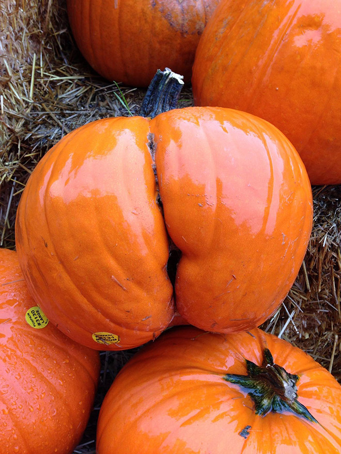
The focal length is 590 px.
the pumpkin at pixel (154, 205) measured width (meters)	0.324
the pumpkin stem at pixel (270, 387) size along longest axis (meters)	0.119
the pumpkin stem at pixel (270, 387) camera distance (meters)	0.699
